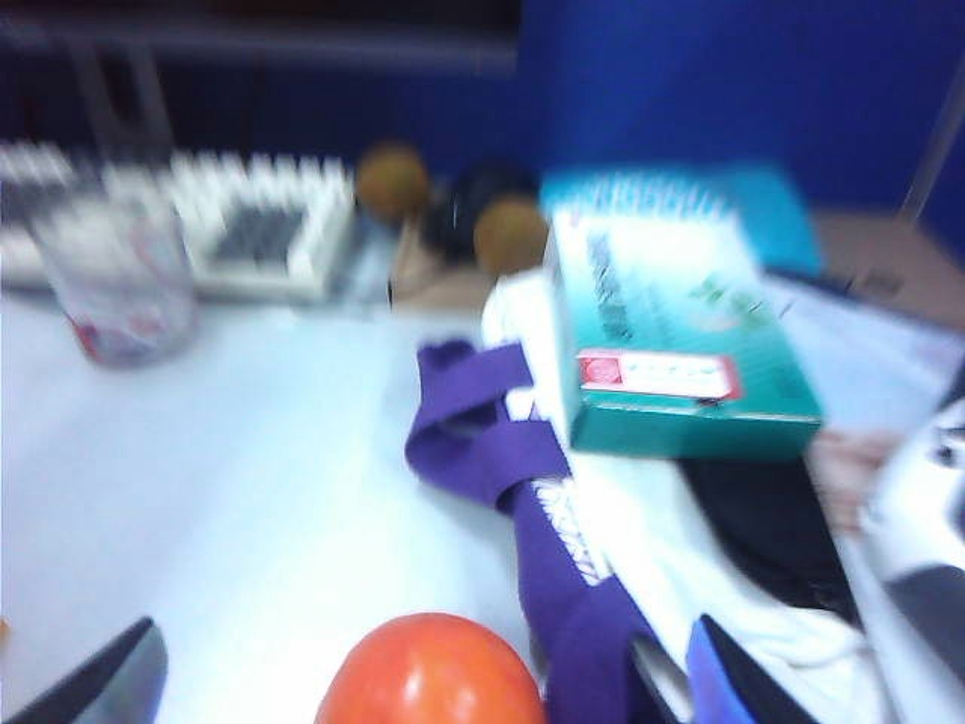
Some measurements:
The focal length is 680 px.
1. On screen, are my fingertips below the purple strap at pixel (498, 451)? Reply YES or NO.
YES.
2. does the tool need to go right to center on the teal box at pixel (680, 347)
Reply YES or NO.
YES
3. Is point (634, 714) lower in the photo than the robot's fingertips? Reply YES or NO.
YES.
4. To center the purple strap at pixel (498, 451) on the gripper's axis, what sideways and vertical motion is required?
The alignment correction needed for the purple strap at pixel (498, 451) in gripper coordinates is 8 millimeters right and 118 millimeters down.
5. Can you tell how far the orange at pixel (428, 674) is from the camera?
Its depth is about 215 millimeters.
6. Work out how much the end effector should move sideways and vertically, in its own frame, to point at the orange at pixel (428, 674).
The alignment correction needed for the orange at pixel (428, 674) in the tool frame is 12 millimeters left and 114 millimeters down.
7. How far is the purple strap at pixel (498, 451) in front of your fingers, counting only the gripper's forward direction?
That'd be 183 millimeters.
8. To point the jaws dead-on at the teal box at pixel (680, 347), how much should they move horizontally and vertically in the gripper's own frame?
Aligning the claw with the teal box at pixel (680, 347) in the gripper's frame takes 92 millimeters right and 79 millimeters down.
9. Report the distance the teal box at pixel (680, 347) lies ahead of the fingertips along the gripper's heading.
About 212 millimeters.
